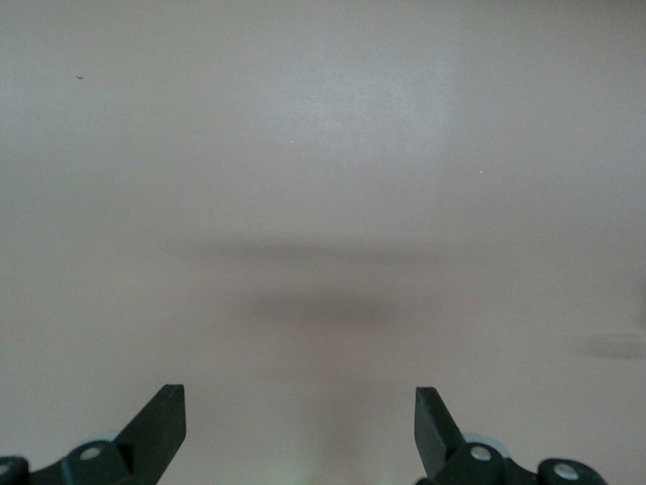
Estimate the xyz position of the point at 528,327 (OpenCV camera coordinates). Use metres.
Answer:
(0.314, 0.125, 0.603)

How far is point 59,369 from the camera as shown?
64.4 centimetres

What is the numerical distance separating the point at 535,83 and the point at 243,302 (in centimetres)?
52.7

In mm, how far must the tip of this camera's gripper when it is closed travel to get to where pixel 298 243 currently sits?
432

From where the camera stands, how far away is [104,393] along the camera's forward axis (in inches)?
25.59

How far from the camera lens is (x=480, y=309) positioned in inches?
23.62

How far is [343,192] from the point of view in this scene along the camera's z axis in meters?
0.573

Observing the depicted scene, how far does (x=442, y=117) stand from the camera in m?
0.548

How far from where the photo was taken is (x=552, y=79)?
1.748 ft

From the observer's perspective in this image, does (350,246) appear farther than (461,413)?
No

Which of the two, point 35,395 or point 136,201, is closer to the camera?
point 136,201

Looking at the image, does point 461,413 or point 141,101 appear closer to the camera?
point 141,101

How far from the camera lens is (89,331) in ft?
2.065

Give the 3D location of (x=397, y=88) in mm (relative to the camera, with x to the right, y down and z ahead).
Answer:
(99, -220, 542)

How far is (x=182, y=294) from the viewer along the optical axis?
2.007 feet

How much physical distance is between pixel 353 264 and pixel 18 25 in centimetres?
57.8

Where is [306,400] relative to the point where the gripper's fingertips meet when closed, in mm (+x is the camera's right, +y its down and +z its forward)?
(-22, 190, 476)

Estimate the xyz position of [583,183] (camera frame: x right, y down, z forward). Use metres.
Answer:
(0.371, -0.091, 0.558)

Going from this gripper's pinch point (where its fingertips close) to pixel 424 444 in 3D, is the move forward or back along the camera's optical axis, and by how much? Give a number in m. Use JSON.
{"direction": "back", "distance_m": 0.031}

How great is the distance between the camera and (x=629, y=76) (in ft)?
1.734

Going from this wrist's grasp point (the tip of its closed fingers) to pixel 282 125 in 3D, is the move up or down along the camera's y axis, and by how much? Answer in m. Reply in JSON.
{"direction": "up", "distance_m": 0.235}

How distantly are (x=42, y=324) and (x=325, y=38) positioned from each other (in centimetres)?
62.4

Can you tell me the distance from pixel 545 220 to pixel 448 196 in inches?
5.82

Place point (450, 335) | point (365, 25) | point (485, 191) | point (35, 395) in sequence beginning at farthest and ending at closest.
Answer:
point (35, 395)
point (450, 335)
point (485, 191)
point (365, 25)

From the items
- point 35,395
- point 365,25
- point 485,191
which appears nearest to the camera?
point 365,25

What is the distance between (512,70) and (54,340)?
811mm

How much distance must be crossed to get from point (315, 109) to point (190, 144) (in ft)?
0.619
